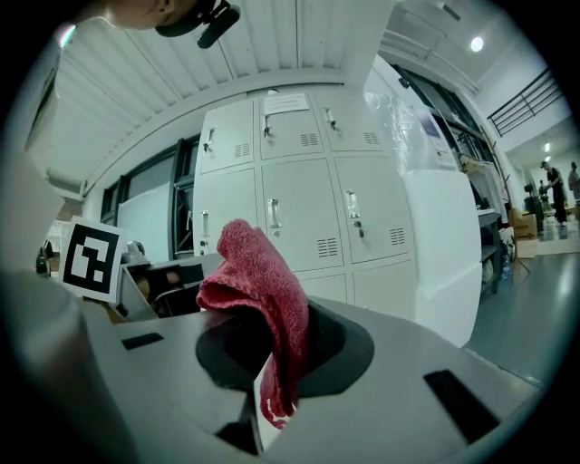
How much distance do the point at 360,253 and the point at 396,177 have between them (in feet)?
1.246

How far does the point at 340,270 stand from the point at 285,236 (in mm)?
231

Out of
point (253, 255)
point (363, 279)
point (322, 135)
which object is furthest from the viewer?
point (322, 135)

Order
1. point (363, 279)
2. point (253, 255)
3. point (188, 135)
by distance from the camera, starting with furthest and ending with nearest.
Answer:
point (188, 135), point (363, 279), point (253, 255)

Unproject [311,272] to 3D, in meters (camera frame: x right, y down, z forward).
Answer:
(0.076, 0.147, 0.471)

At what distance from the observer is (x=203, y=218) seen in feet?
1.668

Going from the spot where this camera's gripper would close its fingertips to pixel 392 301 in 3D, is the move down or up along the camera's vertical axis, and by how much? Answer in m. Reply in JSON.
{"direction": "down", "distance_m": 0.232}

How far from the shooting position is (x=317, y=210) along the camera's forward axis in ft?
1.604

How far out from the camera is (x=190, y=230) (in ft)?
4.752

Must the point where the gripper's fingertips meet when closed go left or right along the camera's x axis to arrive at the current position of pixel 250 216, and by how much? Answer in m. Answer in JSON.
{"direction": "left", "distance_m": 0.140}

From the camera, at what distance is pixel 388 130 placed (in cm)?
51.1

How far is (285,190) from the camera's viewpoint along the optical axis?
0.501m

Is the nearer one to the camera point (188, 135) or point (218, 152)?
point (218, 152)

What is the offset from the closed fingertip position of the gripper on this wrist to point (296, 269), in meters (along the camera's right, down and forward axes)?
(0.031, 0.084, 0.367)

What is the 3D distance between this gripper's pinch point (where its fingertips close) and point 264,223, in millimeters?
405

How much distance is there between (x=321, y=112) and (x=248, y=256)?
30.14 inches

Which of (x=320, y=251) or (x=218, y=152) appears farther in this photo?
(x=218, y=152)

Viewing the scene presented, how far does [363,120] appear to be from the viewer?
52.0 centimetres

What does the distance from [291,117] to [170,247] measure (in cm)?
165.7

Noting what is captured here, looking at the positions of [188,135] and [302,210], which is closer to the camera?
[302,210]

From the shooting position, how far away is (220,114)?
1.835 ft

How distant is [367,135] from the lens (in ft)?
1.676

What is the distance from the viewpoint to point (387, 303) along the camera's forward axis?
0.441m

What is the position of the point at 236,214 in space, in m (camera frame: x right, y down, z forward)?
(-0.203, -0.064, 0.502)

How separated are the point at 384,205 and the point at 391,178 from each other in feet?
0.434

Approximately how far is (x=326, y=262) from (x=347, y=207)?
0.718 feet

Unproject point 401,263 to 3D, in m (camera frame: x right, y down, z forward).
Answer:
(0.446, 0.130, 0.453)
